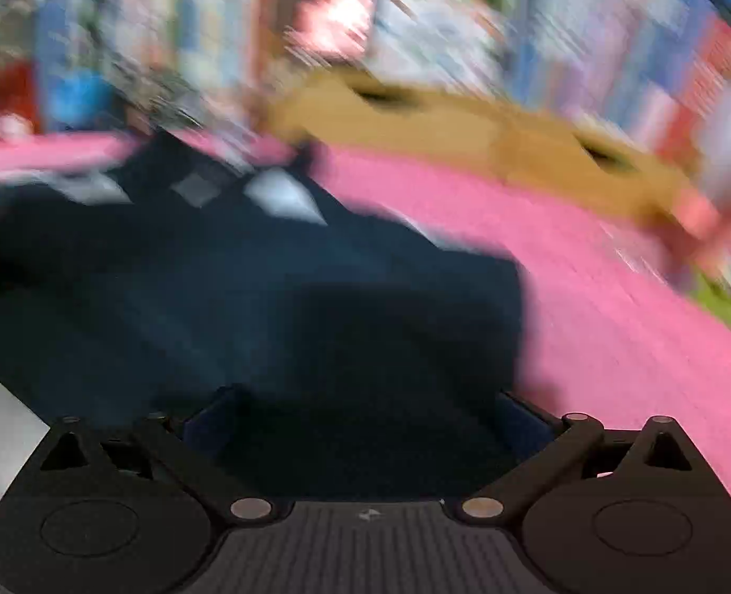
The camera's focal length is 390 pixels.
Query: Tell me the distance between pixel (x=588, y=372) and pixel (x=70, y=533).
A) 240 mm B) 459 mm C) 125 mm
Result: A)
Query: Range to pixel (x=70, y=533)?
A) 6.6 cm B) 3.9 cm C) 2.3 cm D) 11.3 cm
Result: B)
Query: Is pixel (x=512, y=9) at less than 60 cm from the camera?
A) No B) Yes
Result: B)
